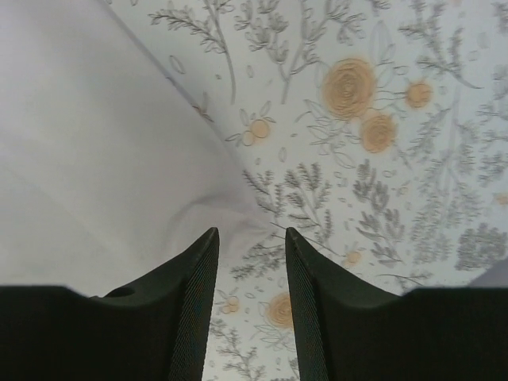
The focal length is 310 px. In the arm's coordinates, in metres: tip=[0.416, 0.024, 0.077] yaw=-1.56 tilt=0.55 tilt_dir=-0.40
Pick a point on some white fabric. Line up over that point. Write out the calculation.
White fabric: pixel (115, 174)
Going straight down, the gripper lands at: (228, 186)
Offset right in the image ~ -0.070 m
Offset up in the image ~ 0.015 m
Image right, in the arm's axes = (cos(yaw), sin(yaw)) = (cos(-1.56), sin(-1.56)) = (0.011, -1.000)
Image up, in the arm's axes = (-sin(yaw), cos(yaw)) = (1.000, 0.011)
Move = offset right * image right + offset up * image up = -0.070 * (0.011, -1.000) + 0.015 * (1.000, 0.011) = (0.014, 0.070) m
Target = tip + move = (0.416, 0.024) + (0.014, 0.070) = (0.430, 0.094) m
Length of the move = sqrt(0.014**2 + 0.070**2) = 0.071 m
Lined up to begin with (within 0.02 m)? 0.071 >= 0.02, so no
